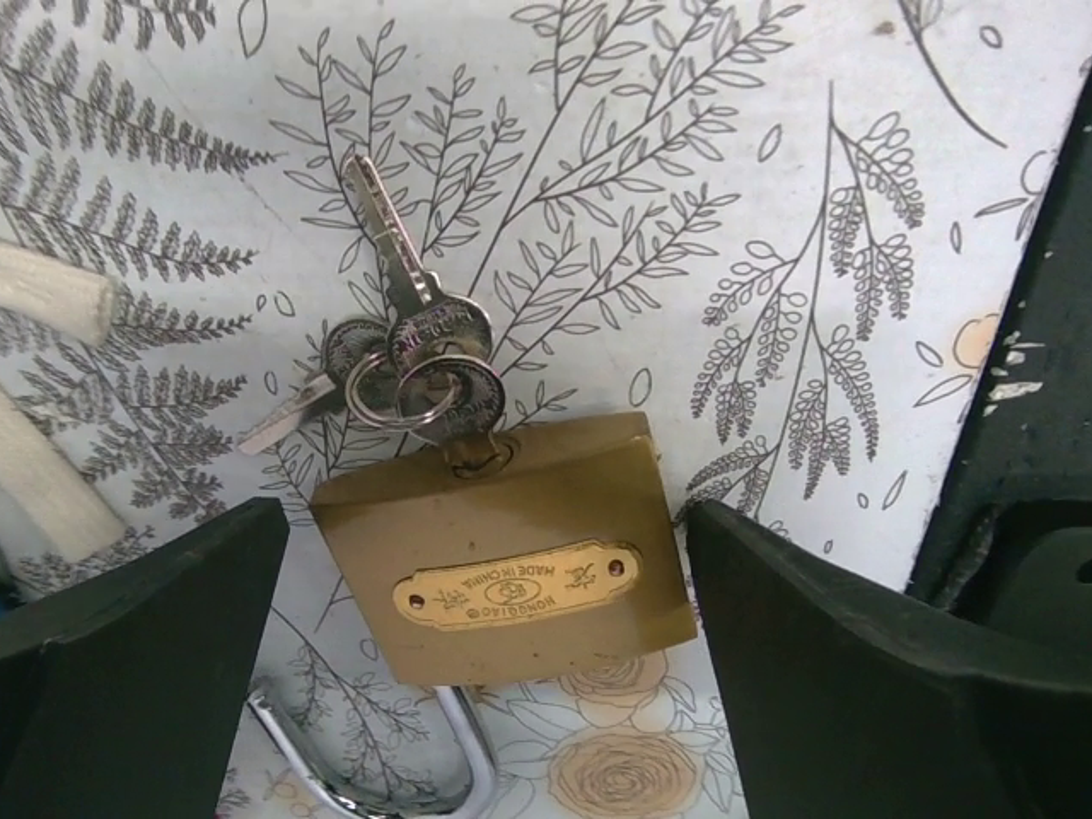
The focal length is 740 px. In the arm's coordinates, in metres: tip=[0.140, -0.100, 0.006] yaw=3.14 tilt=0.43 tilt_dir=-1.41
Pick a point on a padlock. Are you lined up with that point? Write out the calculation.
Padlock: at (504, 553)
Where the gripper would land: (486, 510)
Error right in the image ≈ 0.004 m
Error up in the image ≈ -0.002 m
Image right, in the arm's axes = (cos(yaw), sin(yaw)) = (cos(3.14), sin(3.14)) = (-1.000, 0.002)
Image up, in the arm's axes = (-sin(yaw), cos(yaw)) = (-0.002, -1.000)
Move = error right × image right + error up × image up = 0.004 × (-1.000, 0.002) + (-0.002) × (-0.002, -1.000) = (-0.004, 0.002) m
New position = tip + move = (0.140, -0.100) + (-0.004, 0.002) = (0.136, -0.098) m
Distance to move = √((-0.004)² + 0.002²) = 0.004 m
Lined up (within 0.02 m)? 0.004 < 0.02, so yes
